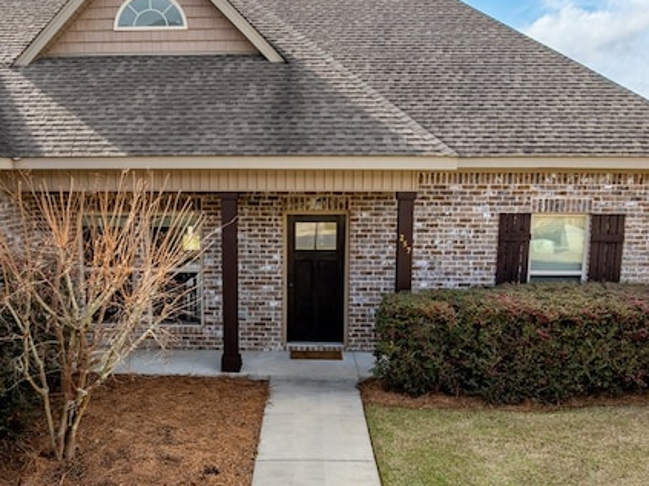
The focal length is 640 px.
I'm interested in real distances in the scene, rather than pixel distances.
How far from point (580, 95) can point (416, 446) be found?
7168 millimetres

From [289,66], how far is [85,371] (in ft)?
21.5

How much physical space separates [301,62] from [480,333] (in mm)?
5372

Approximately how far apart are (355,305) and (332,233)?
126 centimetres

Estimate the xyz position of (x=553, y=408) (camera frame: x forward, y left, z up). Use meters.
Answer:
(8.30, -2.87, -2.10)

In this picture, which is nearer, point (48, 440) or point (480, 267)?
point (48, 440)

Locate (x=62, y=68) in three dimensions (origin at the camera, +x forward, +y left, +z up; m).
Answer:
(10.60, 4.39, 2.93)

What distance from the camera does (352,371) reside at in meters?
9.64

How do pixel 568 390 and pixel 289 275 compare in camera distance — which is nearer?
pixel 568 390

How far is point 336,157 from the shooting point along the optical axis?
351 inches

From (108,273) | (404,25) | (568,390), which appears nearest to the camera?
(108,273)

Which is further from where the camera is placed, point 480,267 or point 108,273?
point 480,267

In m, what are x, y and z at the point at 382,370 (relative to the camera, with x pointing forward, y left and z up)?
(8.83, -0.79, -1.75)

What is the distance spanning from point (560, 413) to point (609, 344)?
1.16 meters

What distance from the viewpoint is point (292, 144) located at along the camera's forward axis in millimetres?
9065

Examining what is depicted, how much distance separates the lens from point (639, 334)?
8553 millimetres

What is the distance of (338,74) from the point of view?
10.6 meters

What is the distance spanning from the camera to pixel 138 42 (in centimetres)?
1081

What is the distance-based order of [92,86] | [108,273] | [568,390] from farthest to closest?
[92,86], [568,390], [108,273]

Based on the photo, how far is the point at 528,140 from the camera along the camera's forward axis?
403 inches

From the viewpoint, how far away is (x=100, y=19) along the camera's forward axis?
35.2 feet

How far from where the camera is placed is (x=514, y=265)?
1051 centimetres

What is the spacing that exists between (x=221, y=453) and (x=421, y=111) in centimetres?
661
